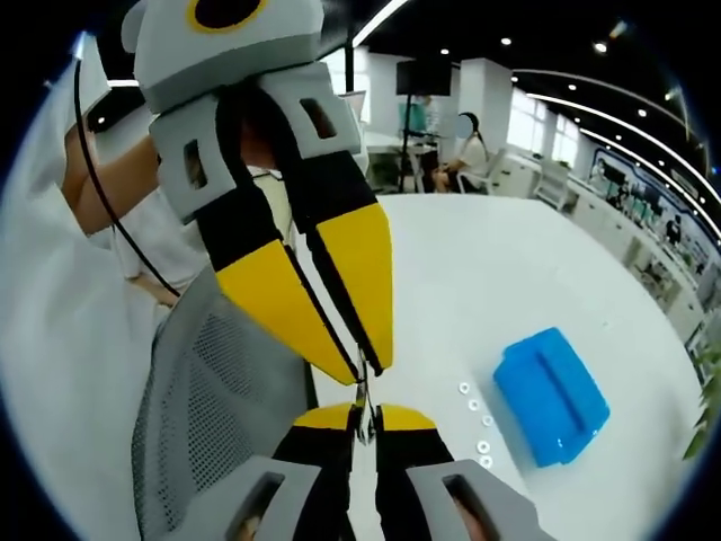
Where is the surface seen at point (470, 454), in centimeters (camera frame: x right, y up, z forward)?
(11.8, -18.3, 19.6)

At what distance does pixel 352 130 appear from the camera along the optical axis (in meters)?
0.066

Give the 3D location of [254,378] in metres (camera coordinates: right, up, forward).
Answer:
(-0.115, -0.095, 0.220)

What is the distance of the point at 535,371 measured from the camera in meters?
0.264

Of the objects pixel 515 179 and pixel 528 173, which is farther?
pixel 515 179

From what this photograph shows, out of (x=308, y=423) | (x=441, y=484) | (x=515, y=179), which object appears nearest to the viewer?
(x=441, y=484)

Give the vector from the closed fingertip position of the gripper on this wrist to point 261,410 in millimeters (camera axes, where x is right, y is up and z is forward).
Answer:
(-108, -63, 80)

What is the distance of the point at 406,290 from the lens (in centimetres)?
39.8

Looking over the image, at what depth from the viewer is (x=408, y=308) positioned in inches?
14.43

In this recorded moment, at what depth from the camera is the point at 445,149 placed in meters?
1.972

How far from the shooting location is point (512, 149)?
3730 millimetres

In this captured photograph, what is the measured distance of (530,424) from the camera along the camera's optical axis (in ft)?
0.631

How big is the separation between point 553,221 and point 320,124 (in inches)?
41.02

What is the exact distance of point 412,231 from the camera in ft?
1.818

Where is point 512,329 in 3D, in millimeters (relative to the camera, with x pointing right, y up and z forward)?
(240, -67, 328)

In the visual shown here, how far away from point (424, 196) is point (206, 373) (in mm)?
783

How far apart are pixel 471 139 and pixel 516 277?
193.9 cm

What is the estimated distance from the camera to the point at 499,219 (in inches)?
25.71

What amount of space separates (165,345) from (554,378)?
0.462 m

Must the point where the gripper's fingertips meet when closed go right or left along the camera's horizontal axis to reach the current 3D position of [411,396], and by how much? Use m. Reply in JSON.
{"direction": "right", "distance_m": 0.053}

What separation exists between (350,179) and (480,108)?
4280mm

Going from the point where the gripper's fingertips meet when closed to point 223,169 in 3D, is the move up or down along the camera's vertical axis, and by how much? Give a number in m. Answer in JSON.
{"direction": "up", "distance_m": 0.097}

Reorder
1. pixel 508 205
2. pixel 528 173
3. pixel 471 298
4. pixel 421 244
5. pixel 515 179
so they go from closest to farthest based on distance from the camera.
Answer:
1. pixel 471 298
2. pixel 421 244
3. pixel 508 205
4. pixel 528 173
5. pixel 515 179

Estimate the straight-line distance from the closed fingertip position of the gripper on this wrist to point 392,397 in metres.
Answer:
0.150

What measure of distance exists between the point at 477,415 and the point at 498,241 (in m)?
0.463

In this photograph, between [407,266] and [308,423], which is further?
[407,266]

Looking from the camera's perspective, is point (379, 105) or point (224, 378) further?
point (379, 105)
